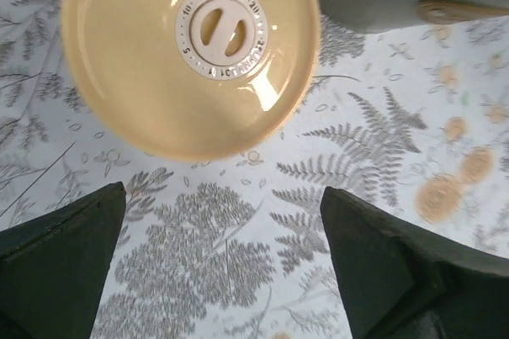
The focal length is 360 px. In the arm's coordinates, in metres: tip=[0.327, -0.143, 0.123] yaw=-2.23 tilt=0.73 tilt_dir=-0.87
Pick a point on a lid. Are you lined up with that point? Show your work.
Lid: at (191, 18)
Where the gripper would land if lowered straight down: (196, 156)
Error right in the picture ≈ -0.010 m
Error up in the picture ≈ 0.075 m
Picture right, in the arm's axes = (cos(yaw), sin(yaw)) = (cos(-2.23), sin(-2.23)) = (-0.612, -0.790)
Picture up, in the arm's axes = (-sin(yaw), cos(yaw)) = (0.790, -0.612)
Move = error right * picture right + error up * picture up = -0.010 * (-0.612, -0.790) + 0.075 * (0.790, -0.612) = (0.065, -0.038) m
New position = tip + move = (0.327, -0.143) + (0.065, -0.038) = (0.392, -0.181) m
Length of the move = sqrt(0.065^2 + (-0.038)^2) = 0.075 m
Lined up (within 0.02 m)? 0.075 >= 0.02, so no
